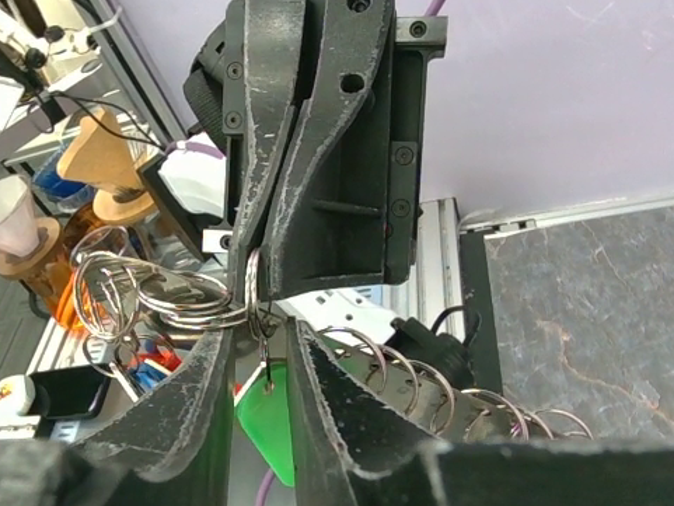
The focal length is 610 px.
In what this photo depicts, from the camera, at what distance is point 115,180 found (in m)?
0.716

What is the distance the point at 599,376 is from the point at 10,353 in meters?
2.060

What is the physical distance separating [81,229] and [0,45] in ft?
1.539

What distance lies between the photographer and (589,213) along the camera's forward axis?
2.354 ft

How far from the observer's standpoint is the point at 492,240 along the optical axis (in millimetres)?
728

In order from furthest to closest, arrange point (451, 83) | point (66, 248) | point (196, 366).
point (66, 248)
point (451, 83)
point (196, 366)

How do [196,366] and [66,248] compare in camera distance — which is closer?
[196,366]

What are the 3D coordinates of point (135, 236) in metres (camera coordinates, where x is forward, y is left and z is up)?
(0.829, 0.286, 0.024)

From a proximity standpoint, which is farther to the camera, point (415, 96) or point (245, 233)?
point (415, 96)

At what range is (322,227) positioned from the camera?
7.21 inches

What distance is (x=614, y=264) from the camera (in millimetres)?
657

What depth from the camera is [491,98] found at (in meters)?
0.673

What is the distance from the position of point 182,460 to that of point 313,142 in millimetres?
119

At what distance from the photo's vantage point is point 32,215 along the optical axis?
2.365 feet

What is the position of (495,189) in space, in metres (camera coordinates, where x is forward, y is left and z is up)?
(0.768, -0.191, 0.077)

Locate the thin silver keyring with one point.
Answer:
(251,282)

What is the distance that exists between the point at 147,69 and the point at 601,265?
0.526 metres

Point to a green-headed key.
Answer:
[265,412]

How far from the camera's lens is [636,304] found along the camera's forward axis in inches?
24.38
